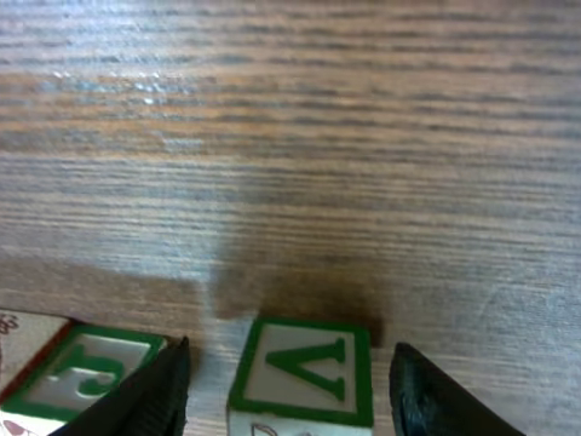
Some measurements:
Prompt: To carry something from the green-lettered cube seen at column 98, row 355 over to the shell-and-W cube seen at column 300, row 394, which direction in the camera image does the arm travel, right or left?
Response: right

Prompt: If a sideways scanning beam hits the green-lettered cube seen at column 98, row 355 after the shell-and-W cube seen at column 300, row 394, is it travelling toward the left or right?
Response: left

